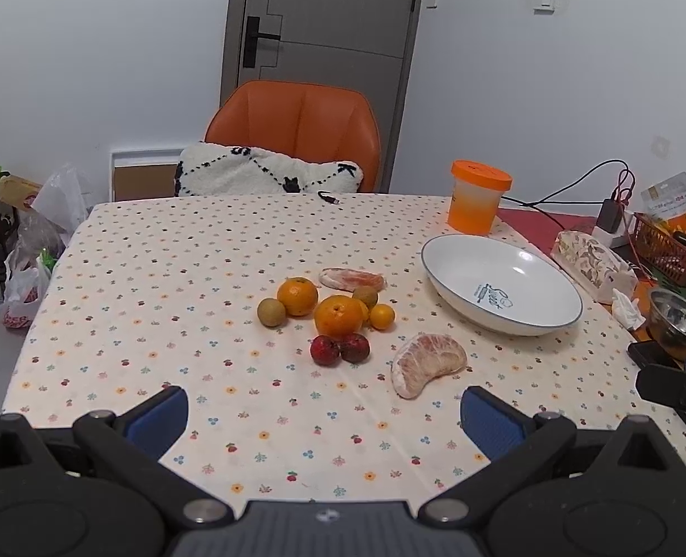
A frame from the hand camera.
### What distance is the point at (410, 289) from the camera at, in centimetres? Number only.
48.0

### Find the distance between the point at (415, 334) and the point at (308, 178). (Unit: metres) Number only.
0.716

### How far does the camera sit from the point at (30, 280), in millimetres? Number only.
1277

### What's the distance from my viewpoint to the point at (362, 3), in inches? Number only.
63.4

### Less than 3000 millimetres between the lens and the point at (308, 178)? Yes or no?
yes

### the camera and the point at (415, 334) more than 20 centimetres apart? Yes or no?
yes

